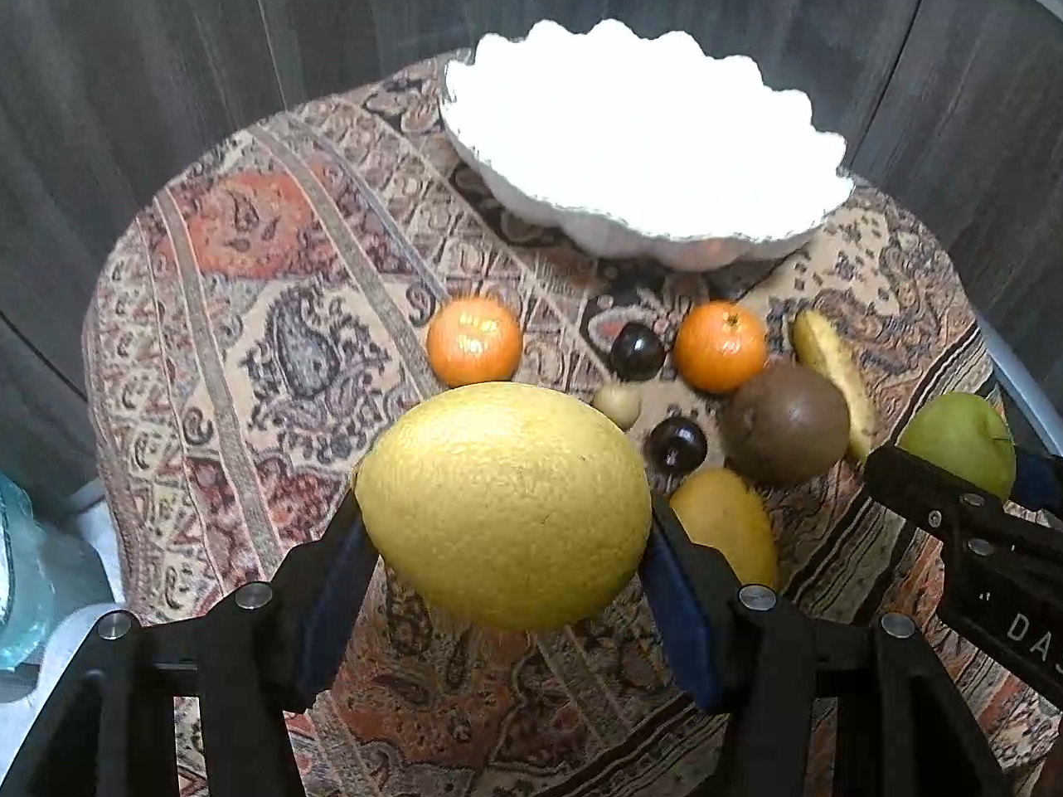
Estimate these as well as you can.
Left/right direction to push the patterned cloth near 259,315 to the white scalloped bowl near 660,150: right.
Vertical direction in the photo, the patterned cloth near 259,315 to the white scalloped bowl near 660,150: up.
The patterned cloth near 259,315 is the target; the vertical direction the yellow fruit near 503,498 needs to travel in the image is up.
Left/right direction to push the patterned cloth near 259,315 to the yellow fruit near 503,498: right.
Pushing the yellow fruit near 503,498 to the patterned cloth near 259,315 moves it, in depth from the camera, farther
